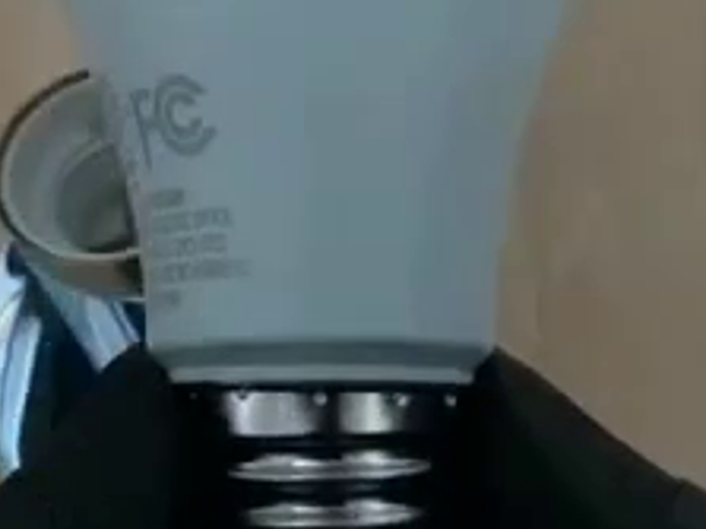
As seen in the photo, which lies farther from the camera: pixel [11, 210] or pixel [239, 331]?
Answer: Pixel [11, 210]
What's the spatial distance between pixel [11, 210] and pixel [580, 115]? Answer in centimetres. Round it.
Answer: 15 centimeters
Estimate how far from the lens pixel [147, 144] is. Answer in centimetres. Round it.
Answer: 10 centimeters
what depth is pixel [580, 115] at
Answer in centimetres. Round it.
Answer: 26 centimeters
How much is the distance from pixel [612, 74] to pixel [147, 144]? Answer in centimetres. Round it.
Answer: 19 centimeters
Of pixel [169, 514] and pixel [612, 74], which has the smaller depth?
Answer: Pixel [169, 514]
